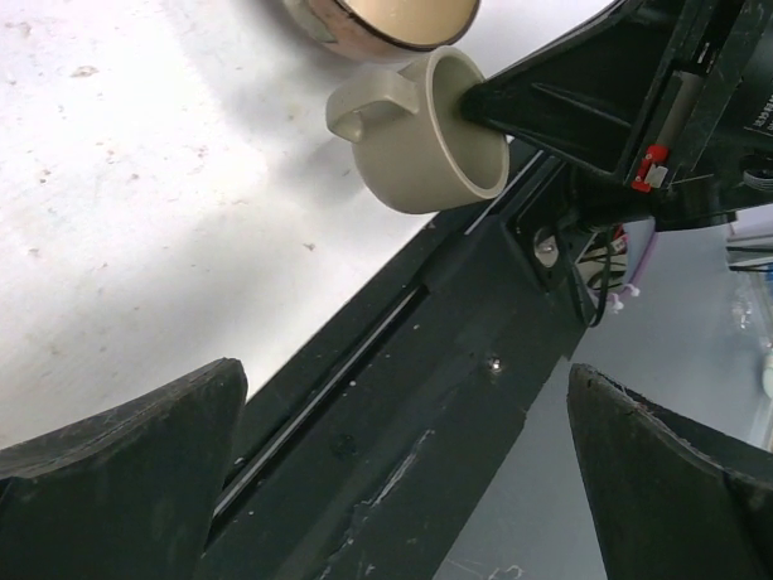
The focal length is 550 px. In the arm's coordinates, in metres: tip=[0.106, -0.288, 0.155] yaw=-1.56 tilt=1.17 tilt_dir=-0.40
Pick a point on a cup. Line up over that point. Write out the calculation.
Cup: at (431, 158)
Going straight down, the gripper lands at: (202, 371)
Offset right in the image ~ 0.044 m
Offset up in the image ~ 0.084 m
Image right, in the arm's axes = (cos(yaw), sin(yaw)) = (cos(-1.56), sin(-1.56)) = (0.011, -1.000)
Image up, in the arm's axes = (-sin(yaw), cos(yaw)) = (1.000, 0.011)
Move = offset right * image right + offset up * image up = 0.044 * (0.011, -1.000) + 0.084 * (1.000, 0.011) = (0.084, -0.043) m
Goal = tip + move = (0.106, -0.288) + (0.084, -0.043) = (0.190, -0.331) m
Length of the move = sqrt(0.084**2 + (-0.043)**2) = 0.094 m
Already lined up (within 0.02 m)? 0.094 >= 0.02, so no
